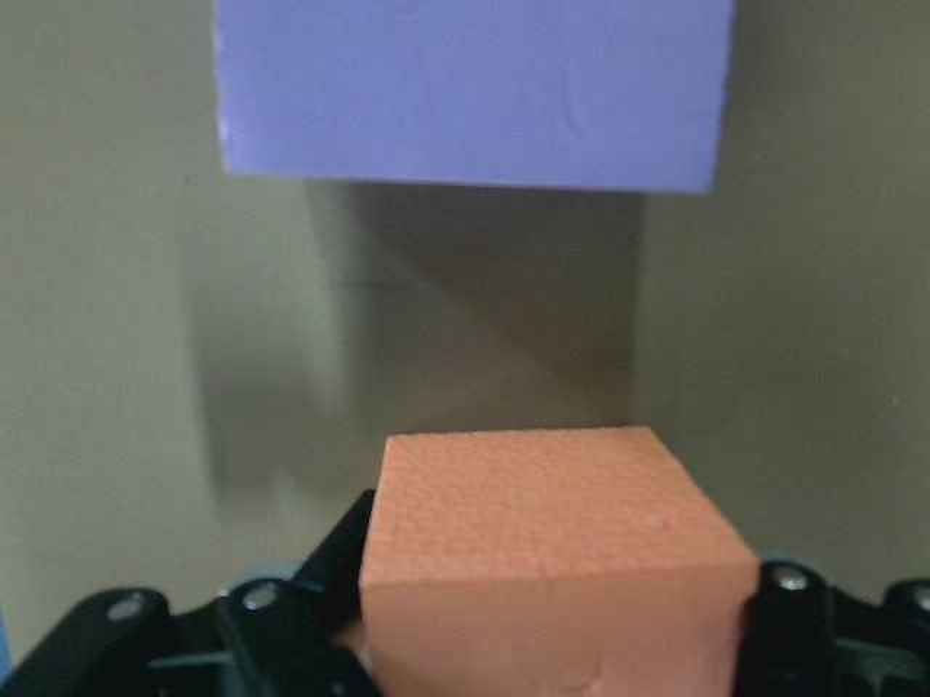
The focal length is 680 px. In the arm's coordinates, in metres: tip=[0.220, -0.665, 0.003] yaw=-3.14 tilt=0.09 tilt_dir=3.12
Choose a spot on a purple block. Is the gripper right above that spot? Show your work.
Purple block: pixel (474, 87)
Where the gripper would land: (525, 511)
Error right in the image ~ -0.014 m
Error up in the image ~ 0.085 m
Image right, in the arm's axes = (cos(yaw), sin(yaw)) = (cos(-3.14), sin(-3.14)) = (-1.000, -0.002)
Image up, in the arm's axes = (-sin(yaw), cos(yaw)) = (0.002, -1.000)
Move = error right * image right + error up * image up = -0.014 * (-1.000, -0.002) + 0.085 * (0.002, -1.000) = (0.014, -0.085) m
New position = tip + move = (0.220, -0.665) + (0.014, -0.085) = (0.234, -0.750) m
Distance to move = sqrt(0.014**2 + (-0.085)**2) = 0.086 m
Lined up (within 0.02 m)? 0.086 >= 0.02, so no
